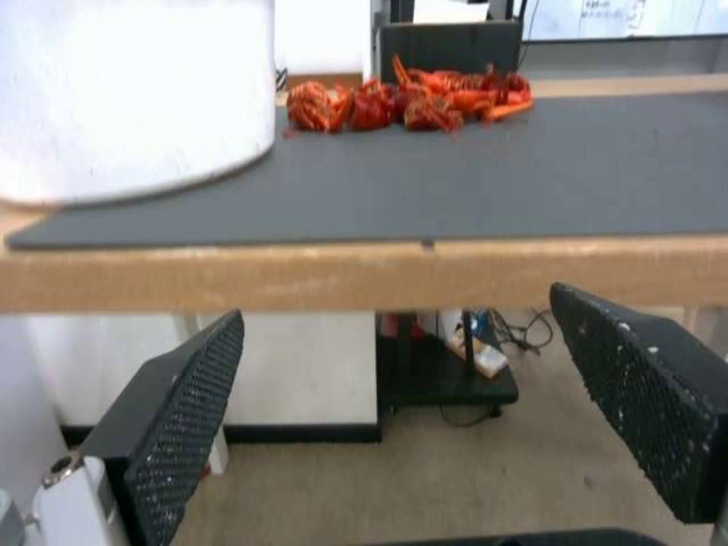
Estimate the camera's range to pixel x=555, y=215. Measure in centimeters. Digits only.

17.9

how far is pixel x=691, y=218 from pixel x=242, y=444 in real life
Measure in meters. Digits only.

1.155

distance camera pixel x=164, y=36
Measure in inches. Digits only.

7.3

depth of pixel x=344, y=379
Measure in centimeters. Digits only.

105.0

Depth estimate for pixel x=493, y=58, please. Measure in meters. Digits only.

0.603

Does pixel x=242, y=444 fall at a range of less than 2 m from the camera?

Yes.

